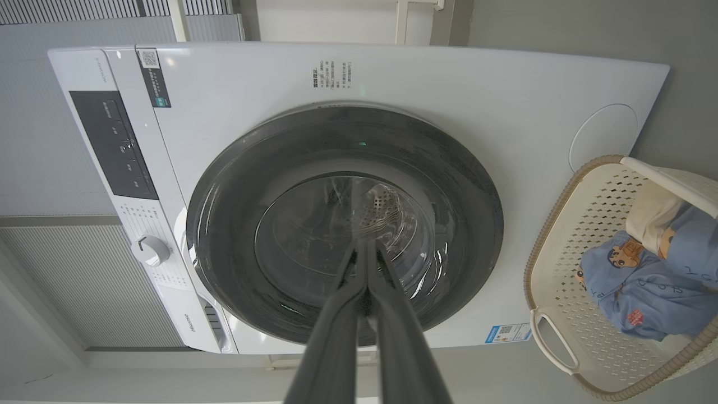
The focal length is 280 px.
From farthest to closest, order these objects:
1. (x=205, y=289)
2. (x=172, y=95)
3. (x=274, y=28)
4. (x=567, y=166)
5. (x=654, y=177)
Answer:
1. (x=274, y=28)
2. (x=205, y=289)
3. (x=567, y=166)
4. (x=172, y=95)
5. (x=654, y=177)

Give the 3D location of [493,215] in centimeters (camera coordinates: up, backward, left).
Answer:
(-1.8, -37.3, -18.0)

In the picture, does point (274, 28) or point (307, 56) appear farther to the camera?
point (274, 28)

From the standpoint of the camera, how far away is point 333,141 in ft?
1.033

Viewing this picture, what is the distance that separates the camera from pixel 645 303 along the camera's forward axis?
0.289m

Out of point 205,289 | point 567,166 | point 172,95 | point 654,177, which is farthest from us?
point 205,289

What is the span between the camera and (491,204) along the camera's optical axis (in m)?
0.362

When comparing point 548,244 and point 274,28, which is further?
point 274,28

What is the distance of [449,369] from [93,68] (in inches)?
53.58

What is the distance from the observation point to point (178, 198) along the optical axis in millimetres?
380

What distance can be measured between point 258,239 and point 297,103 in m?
0.218

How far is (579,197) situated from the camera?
37.8 centimetres

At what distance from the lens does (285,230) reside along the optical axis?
0.448 meters

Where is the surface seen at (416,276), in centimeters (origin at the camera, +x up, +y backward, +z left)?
(-12.8, -47.5, -9.7)

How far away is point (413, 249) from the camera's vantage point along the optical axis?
47.9 cm

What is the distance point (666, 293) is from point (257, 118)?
1.616ft

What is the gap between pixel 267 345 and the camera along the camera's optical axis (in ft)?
1.819

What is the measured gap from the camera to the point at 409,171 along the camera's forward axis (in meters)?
0.345

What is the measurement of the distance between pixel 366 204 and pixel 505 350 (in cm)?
61.2

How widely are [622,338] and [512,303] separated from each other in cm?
16.8

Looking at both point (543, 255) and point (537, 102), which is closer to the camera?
point (537, 102)

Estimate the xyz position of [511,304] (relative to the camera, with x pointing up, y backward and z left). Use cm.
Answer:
(-19.6, -52.8, -28.9)

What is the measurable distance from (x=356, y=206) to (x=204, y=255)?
23.2 centimetres
